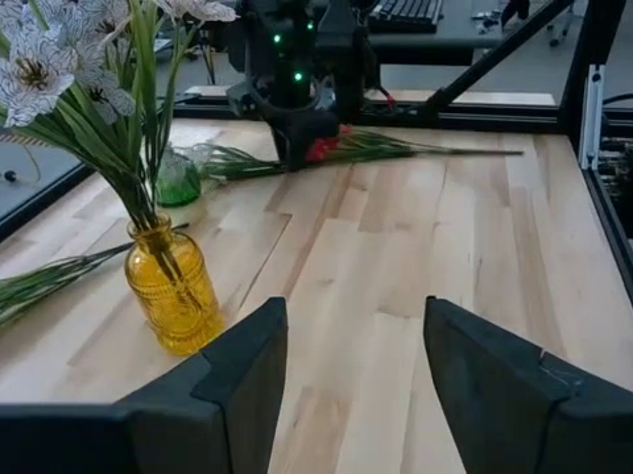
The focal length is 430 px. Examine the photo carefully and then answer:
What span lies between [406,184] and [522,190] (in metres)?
0.15

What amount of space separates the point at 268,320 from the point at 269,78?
1.492ft

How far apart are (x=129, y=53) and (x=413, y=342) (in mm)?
305

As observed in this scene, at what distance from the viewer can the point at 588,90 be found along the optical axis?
597mm

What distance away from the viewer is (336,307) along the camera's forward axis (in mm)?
419

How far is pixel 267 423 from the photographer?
0.08 m

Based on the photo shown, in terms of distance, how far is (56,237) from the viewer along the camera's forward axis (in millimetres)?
550

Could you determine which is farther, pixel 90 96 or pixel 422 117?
pixel 422 117

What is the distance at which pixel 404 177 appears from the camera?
0.60 metres

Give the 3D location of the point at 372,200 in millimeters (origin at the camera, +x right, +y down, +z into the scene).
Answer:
(73, -47, 561)

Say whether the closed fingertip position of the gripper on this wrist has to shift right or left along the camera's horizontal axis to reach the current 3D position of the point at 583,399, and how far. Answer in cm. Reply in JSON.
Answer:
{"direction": "right", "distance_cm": 2.6}

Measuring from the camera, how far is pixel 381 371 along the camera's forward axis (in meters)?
0.36

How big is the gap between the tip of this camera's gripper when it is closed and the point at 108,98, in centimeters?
19.4

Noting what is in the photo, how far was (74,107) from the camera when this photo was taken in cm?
21.4

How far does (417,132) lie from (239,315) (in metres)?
0.45

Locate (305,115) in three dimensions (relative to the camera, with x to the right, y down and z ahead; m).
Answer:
(-0.013, -0.146, 0.513)

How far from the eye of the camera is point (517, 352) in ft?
0.24

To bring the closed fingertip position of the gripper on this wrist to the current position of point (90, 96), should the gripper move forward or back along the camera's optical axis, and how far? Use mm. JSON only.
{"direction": "forward", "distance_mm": 111}

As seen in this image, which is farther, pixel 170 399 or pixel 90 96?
pixel 90 96

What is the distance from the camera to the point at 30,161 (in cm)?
286.5

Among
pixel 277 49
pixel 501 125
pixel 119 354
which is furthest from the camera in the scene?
pixel 501 125

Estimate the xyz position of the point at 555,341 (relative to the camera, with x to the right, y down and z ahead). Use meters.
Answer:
(0.206, 0.090, 0.363)

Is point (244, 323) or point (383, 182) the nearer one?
point (244, 323)

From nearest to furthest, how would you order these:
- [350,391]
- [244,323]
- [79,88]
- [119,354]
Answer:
1. [244,323]
2. [79,88]
3. [350,391]
4. [119,354]

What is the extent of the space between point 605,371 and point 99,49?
41.4 centimetres

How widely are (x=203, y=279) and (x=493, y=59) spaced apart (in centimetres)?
53.6

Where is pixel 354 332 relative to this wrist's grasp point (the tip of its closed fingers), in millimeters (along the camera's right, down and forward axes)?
(24, 68, 282)
